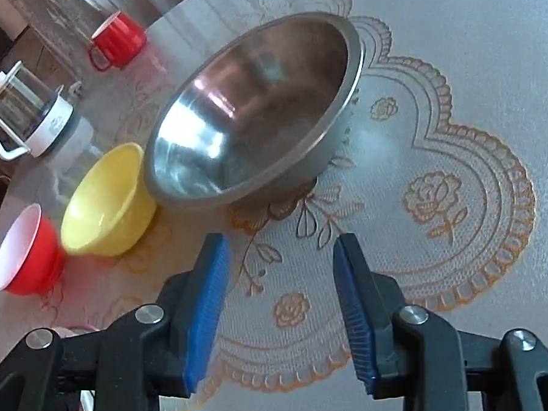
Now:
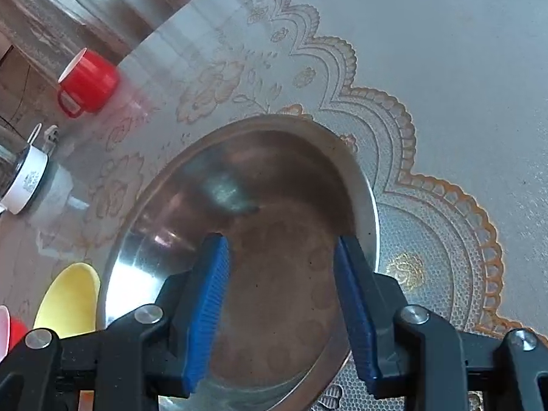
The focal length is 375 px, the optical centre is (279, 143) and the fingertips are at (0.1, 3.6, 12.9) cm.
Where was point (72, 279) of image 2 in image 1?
[110, 162]
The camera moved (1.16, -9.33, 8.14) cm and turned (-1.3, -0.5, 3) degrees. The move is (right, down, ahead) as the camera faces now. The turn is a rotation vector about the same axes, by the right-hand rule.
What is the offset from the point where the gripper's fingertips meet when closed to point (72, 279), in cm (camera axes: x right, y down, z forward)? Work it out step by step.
Same point in image 1: (110, 162)
Lens distortion: too large to triangulate
Depth ≈ 26.2 cm
Right of the camera ≈ -17.3 cm
Down from the camera ≈ 11.4 cm
From the fingertips = (right, down, depth) - fingertips = (-17.3, 11.4, 26.2) - (0.1, 3.6, 12.9) = (-17.4, 7.8, 13.3) cm
Would closing now pinch that exact spot? no
